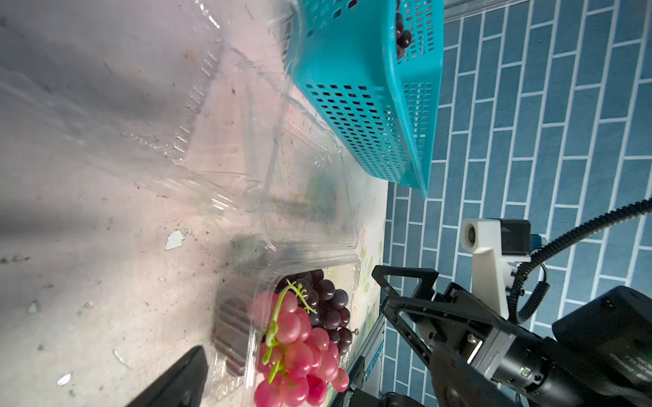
Looking at the image, does the teal basket at x=374, y=95 sit to the right of the end effector? (yes/no) -> Yes.
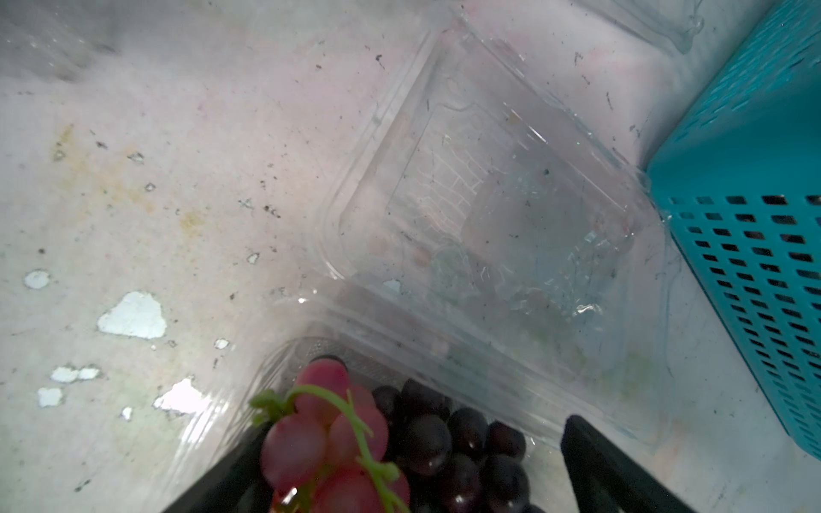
Looking at the image, does the teal basket at x=733, y=172 sit to the right of the end effector? (yes/no) -> Yes.
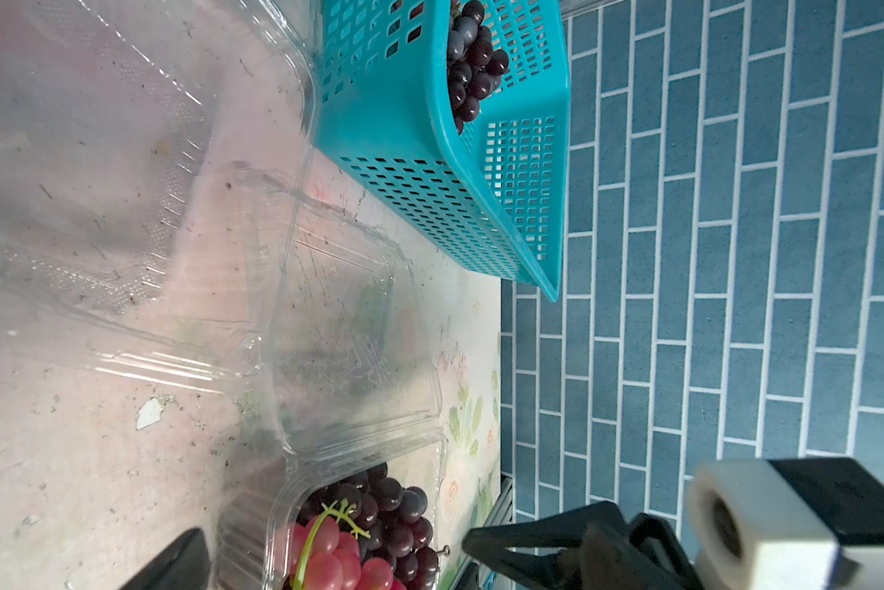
Looking at the image, does the teal basket at x=476, y=188 sit to the right of the end effector? (yes/no) -> Yes.
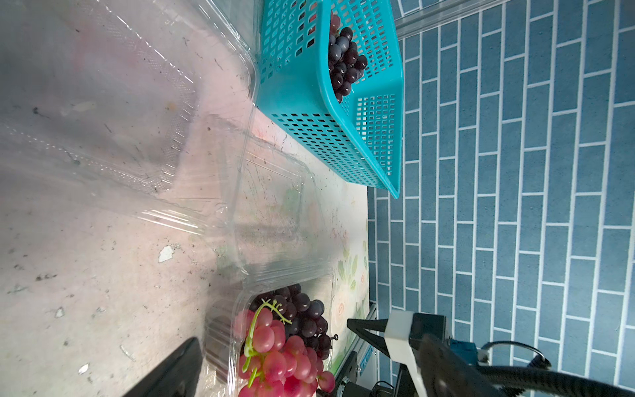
Looking at the image, does the teal basket at x=351, y=133 sit to the right of the end effector? (yes/no) -> Yes.
